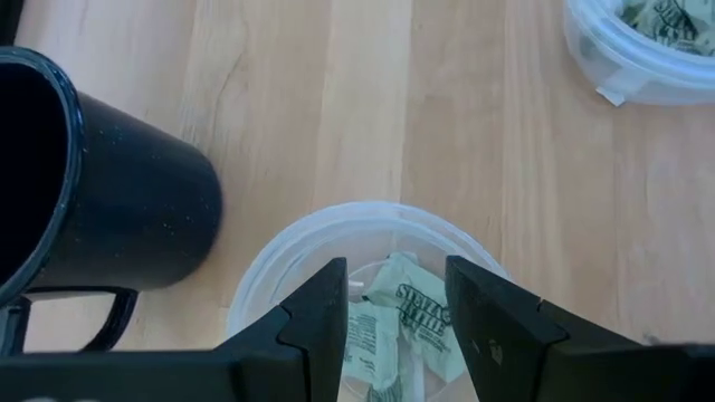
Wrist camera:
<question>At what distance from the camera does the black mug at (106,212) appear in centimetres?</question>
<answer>About 13.2 cm.</answer>
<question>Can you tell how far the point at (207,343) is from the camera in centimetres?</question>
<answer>About 19.2 cm.</answer>
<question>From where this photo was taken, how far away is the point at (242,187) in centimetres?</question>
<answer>About 20.3 cm.</answer>
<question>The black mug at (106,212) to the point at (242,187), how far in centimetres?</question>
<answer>About 7.7 cm.</answer>
